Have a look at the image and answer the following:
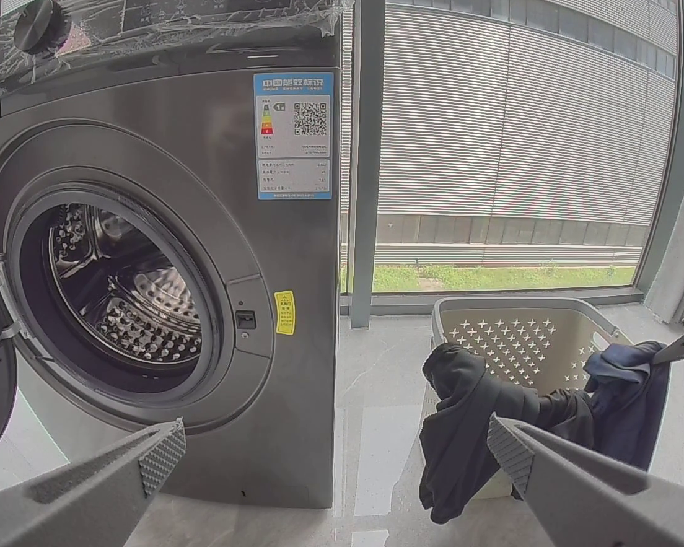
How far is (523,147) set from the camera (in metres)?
1.036

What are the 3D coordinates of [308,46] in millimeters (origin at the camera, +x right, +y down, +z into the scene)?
(-26, -183, 224)

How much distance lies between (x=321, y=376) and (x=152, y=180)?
28.5cm

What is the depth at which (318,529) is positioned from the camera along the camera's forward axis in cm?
51.7

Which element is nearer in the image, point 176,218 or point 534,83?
point 176,218

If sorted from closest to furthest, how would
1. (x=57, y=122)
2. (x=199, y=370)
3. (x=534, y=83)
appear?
(x=57, y=122) → (x=199, y=370) → (x=534, y=83)

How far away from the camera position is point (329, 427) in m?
0.421

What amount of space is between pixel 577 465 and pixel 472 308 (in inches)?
23.77

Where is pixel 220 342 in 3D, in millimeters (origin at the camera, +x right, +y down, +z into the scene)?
(-143, 83, 361)

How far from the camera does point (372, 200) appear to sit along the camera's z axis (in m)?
0.932

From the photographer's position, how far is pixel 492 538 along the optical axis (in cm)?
48.3

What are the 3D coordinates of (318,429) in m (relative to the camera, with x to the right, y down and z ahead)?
(-0.032, 0.218, 0.422)

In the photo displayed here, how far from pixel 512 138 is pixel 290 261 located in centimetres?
107.9

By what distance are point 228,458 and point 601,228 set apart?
162.5 centimetres

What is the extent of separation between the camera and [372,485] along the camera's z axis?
60.8 cm

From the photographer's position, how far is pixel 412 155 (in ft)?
3.388

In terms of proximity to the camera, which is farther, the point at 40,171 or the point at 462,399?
the point at 462,399

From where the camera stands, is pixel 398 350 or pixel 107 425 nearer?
pixel 107 425

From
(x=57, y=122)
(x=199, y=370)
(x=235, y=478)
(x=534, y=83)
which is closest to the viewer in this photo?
(x=57, y=122)

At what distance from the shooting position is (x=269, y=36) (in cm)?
21.5

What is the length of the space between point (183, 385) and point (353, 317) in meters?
0.758

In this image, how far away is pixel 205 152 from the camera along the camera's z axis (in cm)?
26.0

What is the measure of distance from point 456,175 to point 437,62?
15.23 inches
